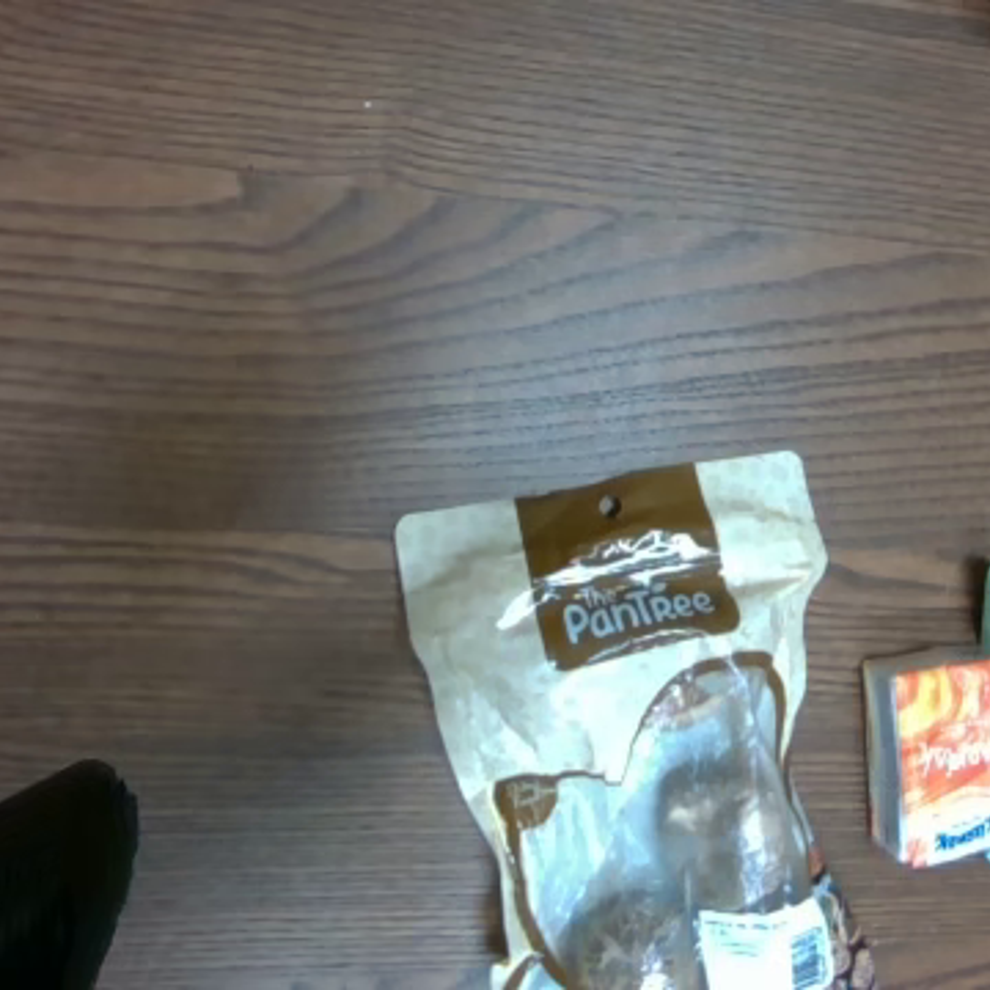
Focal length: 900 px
(1) From the tips of the fingers, how far is it to the snack packet @ x=603, y=595? Tell me briefly.
Solution: It's 21.4 centimetres.
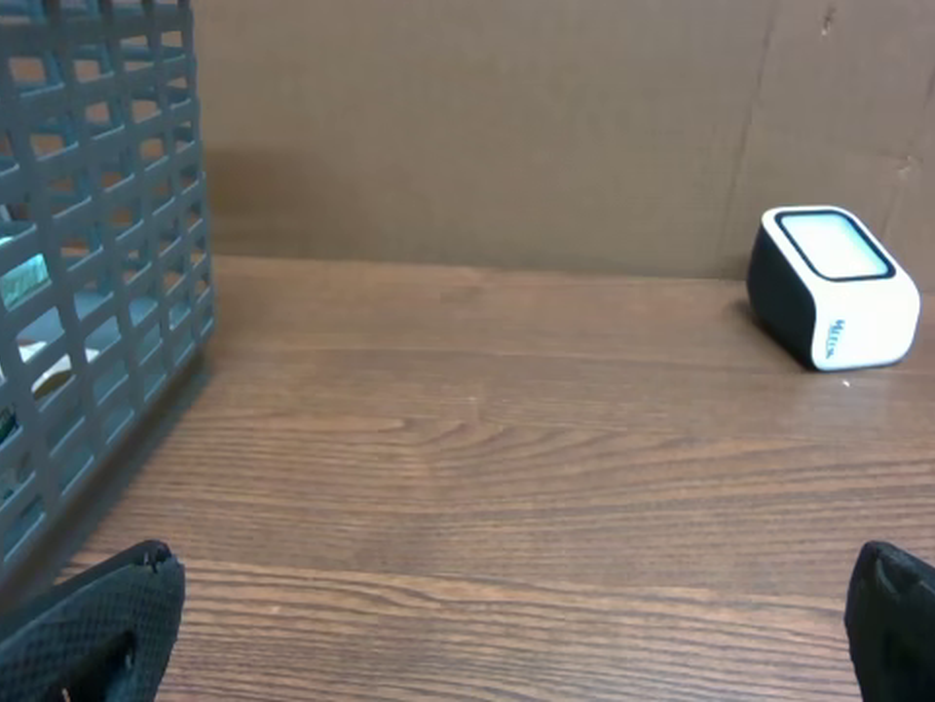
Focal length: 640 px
(2) From the tips of the fingers, how far is it to the grey basket @ x=41, y=106? Tell me briefly.
Solution: It's 25.4 centimetres.
